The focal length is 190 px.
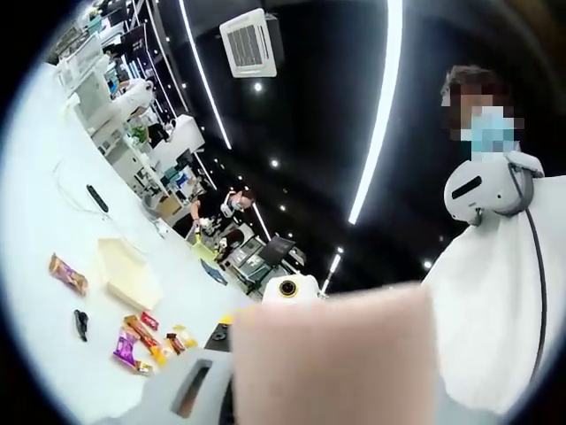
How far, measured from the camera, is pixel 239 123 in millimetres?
3268

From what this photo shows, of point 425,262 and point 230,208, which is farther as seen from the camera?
point 425,262

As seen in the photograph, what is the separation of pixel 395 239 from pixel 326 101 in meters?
2.356

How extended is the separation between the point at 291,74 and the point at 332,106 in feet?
2.222

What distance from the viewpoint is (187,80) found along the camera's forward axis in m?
3.279

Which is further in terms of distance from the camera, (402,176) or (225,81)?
(225,81)

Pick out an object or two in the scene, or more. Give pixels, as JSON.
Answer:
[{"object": "white coat", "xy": [495, 301]}, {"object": "blurred pinkish block", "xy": [340, 354]}, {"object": "white table", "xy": [35, 230]}, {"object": "cream open container", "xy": [128, 274]}]

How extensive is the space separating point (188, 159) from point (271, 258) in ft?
9.557

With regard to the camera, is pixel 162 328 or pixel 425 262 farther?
pixel 425 262

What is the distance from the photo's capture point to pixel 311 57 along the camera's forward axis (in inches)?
58.22

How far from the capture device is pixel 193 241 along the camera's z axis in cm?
152.6

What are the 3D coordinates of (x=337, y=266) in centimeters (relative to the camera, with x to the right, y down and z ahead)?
(132.2, 131.0, 488.5)

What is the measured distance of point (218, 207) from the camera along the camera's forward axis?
1.697m

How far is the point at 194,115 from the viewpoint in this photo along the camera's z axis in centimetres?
448.4

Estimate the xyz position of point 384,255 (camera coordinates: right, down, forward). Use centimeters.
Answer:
(184.8, 72.3, 324.9)

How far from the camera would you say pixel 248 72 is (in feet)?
6.067

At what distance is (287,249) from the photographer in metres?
2.051

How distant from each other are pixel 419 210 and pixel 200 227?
101.72 inches
